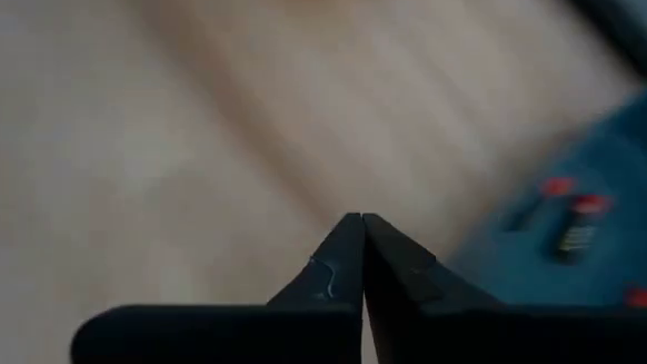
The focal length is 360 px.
What is the depth value of the teal bin @ (609, 255), in metres?
Roughly 0.235 meters.

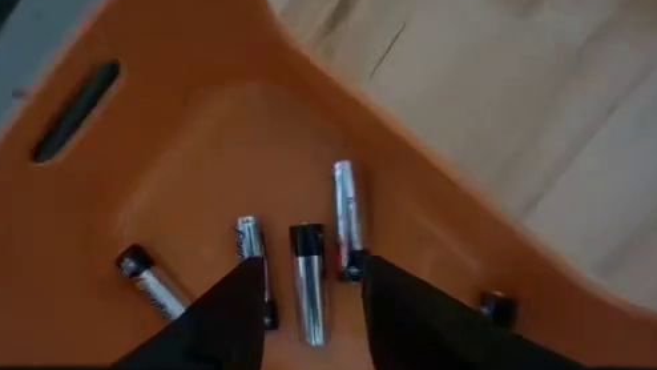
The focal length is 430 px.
What is the depth value of the orange bin @ (41, 245), in metres?
Roughly 0.165 meters.

